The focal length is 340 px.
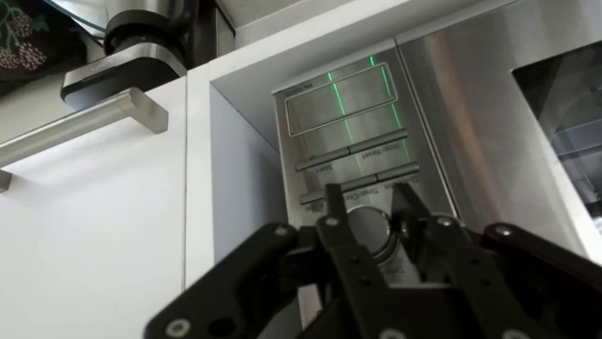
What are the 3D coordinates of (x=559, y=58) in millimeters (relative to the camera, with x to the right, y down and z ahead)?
(136, -60, 183)

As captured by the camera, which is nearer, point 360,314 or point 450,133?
point 360,314

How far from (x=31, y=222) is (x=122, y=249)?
10.2 cm

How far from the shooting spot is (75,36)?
1.00 meters

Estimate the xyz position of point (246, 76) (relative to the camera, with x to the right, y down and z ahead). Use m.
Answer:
(-0.043, -0.071, 0.257)

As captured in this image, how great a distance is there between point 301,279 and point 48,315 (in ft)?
0.67

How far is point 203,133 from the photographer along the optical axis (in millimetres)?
239

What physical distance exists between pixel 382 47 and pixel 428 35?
2.9 centimetres

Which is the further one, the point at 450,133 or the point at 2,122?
the point at 2,122

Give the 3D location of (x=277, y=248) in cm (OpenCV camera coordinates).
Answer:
(-0.8, 2.5, 11.0)

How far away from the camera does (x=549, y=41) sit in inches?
7.44

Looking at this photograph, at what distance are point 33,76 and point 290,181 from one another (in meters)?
1.14

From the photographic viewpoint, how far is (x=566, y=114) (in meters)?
0.17

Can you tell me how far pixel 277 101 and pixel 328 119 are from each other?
0.04 meters

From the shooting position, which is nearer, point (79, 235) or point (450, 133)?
point (450, 133)

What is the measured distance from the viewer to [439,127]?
19.2cm

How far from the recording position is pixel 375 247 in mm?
165

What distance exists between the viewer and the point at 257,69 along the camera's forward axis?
0.25m

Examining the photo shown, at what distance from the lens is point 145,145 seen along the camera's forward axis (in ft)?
0.84

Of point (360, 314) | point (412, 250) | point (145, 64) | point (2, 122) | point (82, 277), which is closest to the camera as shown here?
point (360, 314)

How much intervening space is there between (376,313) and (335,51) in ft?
0.68

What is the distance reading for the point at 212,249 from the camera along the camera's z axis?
20.1cm

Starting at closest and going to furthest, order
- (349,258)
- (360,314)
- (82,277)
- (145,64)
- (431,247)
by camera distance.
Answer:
1. (360,314)
2. (349,258)
3. (431,247)
4. (82,277)
5. (145,64)
